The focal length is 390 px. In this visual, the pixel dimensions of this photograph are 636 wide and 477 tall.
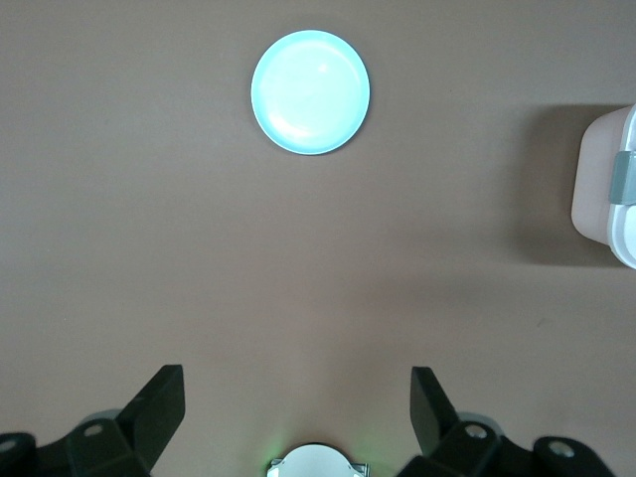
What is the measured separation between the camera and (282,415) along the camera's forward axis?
2.378 feet

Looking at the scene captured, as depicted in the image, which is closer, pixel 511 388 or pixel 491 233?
pixel 491 233

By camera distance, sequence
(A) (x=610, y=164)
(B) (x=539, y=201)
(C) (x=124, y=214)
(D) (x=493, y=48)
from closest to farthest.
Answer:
(A) (x=610, y=164) → (D) (x=493, y=48) → (B) (x=539, y=201) → (C) (x=124, y=214)

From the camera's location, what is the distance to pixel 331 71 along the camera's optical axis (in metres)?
0.601

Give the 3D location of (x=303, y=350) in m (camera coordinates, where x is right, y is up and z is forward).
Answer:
(-0.032, -0.195, 0.698)

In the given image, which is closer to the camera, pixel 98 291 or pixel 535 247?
pixel 535 247

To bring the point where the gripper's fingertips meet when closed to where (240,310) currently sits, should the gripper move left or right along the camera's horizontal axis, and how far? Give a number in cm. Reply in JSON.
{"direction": "left", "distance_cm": 13.3}

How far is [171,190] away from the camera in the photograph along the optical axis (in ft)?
2.150

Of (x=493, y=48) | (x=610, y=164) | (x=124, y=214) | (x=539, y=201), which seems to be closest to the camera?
(x=610, y=164)

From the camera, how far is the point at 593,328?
0.662 meters

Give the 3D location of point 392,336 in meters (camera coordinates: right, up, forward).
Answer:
(0.126, -0.166, 0.684)

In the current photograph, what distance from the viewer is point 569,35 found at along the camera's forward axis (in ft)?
1.900

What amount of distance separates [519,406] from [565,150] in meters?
0.456

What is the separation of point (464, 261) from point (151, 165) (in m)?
0.555

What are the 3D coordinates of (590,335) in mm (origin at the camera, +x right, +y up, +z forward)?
(470, -161, 665)

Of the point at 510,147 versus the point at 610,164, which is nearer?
the point at 610,164

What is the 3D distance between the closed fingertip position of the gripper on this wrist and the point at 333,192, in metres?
0.501

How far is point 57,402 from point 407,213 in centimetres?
76.1

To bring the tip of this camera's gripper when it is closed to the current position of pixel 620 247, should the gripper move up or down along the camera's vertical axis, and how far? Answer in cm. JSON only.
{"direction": "up", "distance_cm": 5.6}

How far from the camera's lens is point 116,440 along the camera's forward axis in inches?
3.93

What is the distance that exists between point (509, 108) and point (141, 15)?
1.971 feet

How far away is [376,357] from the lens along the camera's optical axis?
0.693 m

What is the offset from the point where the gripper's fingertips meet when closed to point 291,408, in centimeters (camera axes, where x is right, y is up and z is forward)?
(-4.5, -25.0, 55.7)

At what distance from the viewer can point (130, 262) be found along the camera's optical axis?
684 millimetres

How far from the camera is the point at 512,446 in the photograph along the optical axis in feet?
0.351

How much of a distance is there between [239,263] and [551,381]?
0.593 metres
